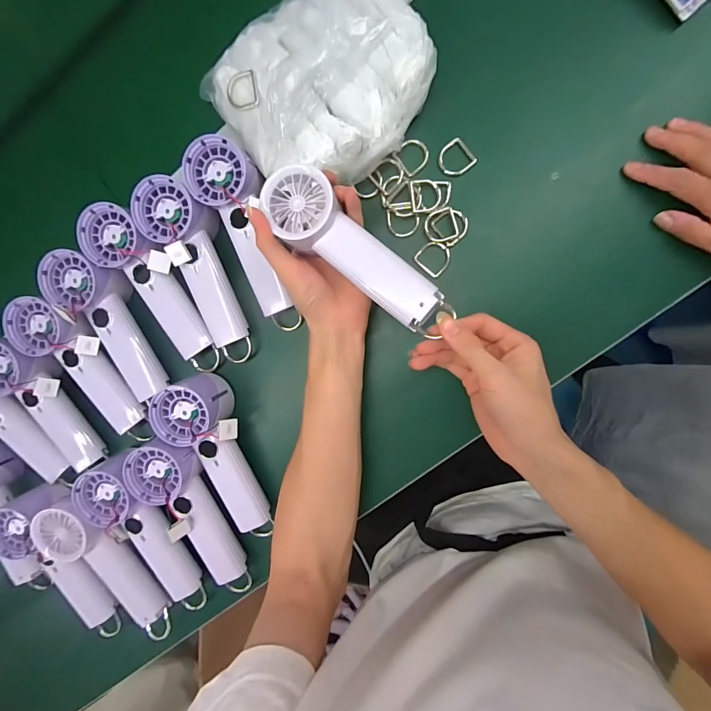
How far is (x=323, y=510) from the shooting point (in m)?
0.343

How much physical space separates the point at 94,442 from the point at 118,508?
0.318 ft

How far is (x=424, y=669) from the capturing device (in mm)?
253

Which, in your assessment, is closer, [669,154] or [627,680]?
[627,680]

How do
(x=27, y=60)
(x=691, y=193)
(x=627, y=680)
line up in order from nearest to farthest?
(x=627, y=680)
(x=691, y=193)
(x=27, y=60)

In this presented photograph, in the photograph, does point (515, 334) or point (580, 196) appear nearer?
point (515, 334)

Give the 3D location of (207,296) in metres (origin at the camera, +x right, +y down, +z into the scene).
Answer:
(-0.157, -0.063, 0.391)

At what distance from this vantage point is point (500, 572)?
34.8 centimetres

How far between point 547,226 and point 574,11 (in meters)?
0.199

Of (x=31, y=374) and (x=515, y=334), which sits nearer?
(x=515, y=334)

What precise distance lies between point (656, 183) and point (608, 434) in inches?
18.95

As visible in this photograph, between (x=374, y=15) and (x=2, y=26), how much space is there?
1.039 m

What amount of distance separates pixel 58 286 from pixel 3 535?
274 millimetres

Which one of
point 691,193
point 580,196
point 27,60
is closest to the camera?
point 691,193

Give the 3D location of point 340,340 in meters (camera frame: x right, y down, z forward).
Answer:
(-0.014, -0.014, 0.345)

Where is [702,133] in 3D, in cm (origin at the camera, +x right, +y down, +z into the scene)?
(30.0, -19.2, 32.0)

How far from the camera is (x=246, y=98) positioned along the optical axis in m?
0.361

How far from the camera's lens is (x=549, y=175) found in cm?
38.2

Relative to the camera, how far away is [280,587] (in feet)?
1.080

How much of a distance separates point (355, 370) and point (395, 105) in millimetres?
245

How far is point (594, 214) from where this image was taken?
1.218ft

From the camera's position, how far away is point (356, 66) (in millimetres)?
341

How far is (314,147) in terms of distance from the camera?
0.349 metres
